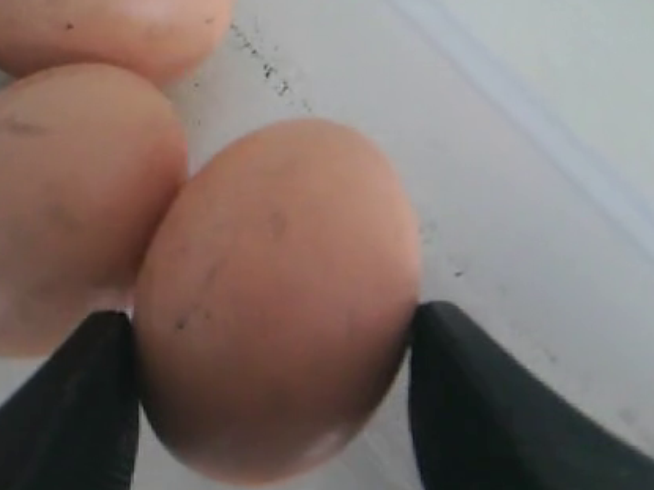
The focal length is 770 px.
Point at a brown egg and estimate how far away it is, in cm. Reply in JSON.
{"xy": [274, 296], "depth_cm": 10.1}
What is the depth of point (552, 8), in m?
0.196
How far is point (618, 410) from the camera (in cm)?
16.6
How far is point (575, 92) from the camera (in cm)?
18.9
